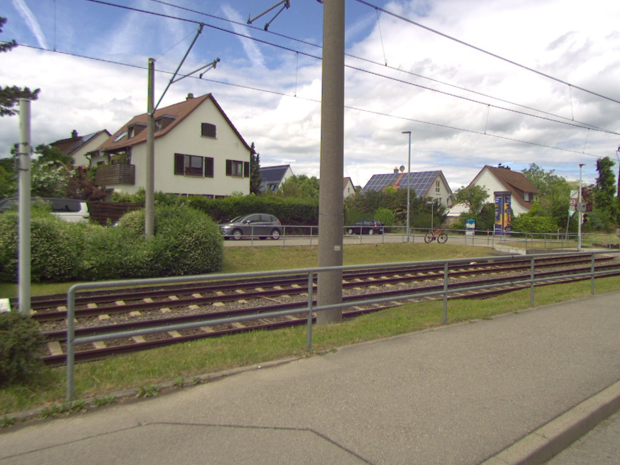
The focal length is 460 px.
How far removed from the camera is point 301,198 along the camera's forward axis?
104 ft

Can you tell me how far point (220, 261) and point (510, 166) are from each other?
2257 inches

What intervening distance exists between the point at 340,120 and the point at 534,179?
242ft

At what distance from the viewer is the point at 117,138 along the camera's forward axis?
3739 centimetres

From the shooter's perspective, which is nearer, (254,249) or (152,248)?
(152,248)

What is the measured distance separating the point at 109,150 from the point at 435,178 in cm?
5258

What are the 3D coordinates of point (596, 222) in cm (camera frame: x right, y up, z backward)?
(2948, 103, -4667)

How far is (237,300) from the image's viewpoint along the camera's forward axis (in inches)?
460

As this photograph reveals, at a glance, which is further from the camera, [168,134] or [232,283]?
[168,134]

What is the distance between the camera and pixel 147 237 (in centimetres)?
1545

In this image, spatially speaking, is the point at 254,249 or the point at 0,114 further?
the point at 0,114

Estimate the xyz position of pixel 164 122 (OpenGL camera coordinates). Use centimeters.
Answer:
(-1041, 759, -3250)

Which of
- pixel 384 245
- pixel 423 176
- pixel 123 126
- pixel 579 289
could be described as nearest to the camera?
pixel 579 289

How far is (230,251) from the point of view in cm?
1910

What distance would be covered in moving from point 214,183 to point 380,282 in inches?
885

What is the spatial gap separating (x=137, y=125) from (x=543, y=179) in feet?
204

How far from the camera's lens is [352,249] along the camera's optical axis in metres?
22.7

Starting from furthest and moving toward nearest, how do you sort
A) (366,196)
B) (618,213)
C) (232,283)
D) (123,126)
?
(618,213)
(366,196)
(123,126)
(232,283)

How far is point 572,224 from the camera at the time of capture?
35701 millimetres

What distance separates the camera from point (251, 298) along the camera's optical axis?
38.9ft

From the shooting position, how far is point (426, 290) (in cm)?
1332

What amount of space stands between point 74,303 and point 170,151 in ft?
73.1

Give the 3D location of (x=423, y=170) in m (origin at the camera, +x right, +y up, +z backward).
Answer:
(18.84, 10.00, -75.38)
